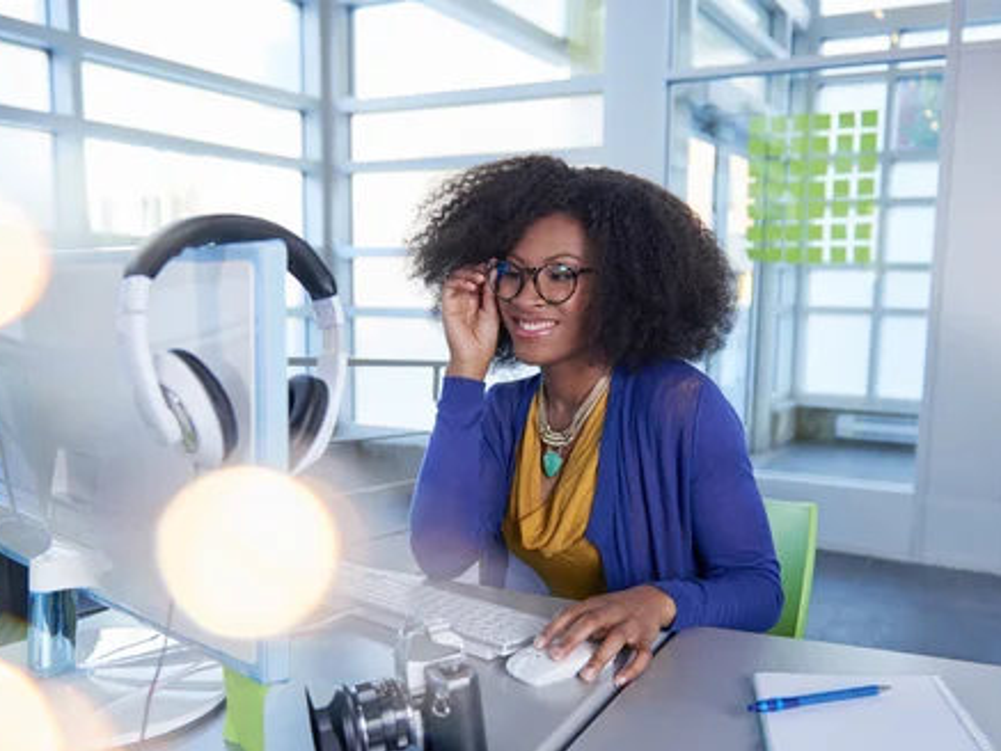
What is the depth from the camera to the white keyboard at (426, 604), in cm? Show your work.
Edges: (336, 579), (528, 642)
Physical span parallel to the image plane ≈ 26.5 cm
Apparent span = √((528 − 336)² + (642 − 579)²) = 202 px
Focal length ≈ 870 px
Distance = focal length × physical span ÷ apparent span = 870 × 26.5 ÷ 202 = 114.1 cm
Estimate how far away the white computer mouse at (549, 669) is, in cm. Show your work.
Edges: (505, 664), (590, 659)
Physical span parallel to the image plane ≈ 9.5 cm
Apparent span = √((590 − 505)² + (664 − 659)²) = 85 px
Distance = focal length × physical span ÷ apparent span = 870 × 9.5 ÷ 85 = 97.2 cm
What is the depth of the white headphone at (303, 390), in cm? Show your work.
Edges: (288, 231), (290, 471)
Physical span parallel to the image plane ≈ 17.5 cm
Apparent span = √((290 − 288)² + (471 − 231)²) = 240 px
Distance = focal length × physical span ÷ apparent span = 870 × 17.5 ÷ 240 = 63.4 cm
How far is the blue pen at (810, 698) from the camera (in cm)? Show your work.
Edges: (747, 708), (888, 689)
Physical span parallel to the image plane ≈ 14.6 cm
Apparent span = √((888 − 747)² + (708 − 689)²) = 142 px
Distance = focal length × physical span ÷ apparent span = 870 × 14.6 ÷ 142 = 89.5 cm
